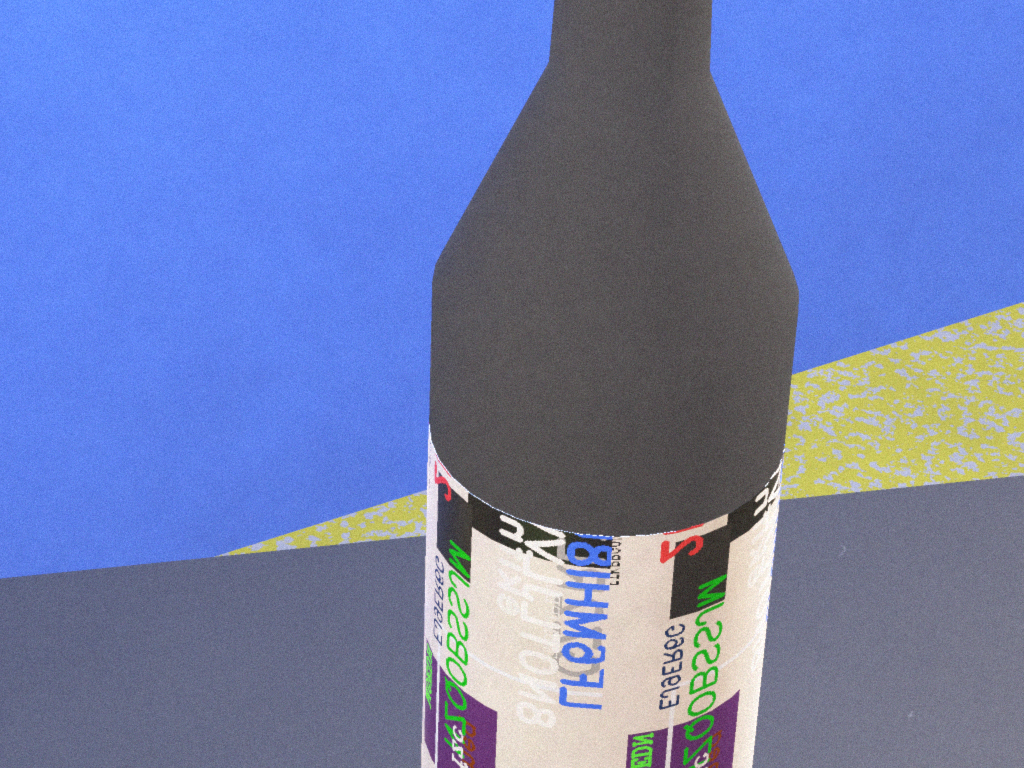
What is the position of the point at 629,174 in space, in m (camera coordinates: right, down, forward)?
(0.023, -0.041, 0.608)

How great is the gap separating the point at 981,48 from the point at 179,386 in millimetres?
378

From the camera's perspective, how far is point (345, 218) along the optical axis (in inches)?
47.18

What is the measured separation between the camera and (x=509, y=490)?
639 mm

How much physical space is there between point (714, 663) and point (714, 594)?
0.02 m

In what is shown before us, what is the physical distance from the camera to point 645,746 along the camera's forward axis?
0.67 meters

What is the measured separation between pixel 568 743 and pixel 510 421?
0.08m

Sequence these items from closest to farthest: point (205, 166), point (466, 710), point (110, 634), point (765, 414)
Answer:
point (765, 414) < point (466, 710) < point (110, 634) < point (205, 166)

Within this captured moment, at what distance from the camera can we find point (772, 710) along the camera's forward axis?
823mm

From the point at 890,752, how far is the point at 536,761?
0.17 metres

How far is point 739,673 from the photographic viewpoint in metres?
0.68

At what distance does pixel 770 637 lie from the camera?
33.38 inches

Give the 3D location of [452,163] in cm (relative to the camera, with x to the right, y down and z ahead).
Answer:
(-2.3, -8.5, 121.1)

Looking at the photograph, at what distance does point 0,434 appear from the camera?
3.834 ft

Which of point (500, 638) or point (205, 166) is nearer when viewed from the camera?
point (500, 638)

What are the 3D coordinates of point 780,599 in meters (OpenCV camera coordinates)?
(0.074, 0.059, 0.861)

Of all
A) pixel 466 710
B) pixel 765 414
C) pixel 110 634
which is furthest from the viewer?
pixel 110 634

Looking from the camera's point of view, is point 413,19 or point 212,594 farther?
point 413,19

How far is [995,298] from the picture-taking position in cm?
141.6

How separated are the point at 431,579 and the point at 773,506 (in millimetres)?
77

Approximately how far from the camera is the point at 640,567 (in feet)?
2.11

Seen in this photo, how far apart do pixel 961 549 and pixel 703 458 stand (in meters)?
0.27
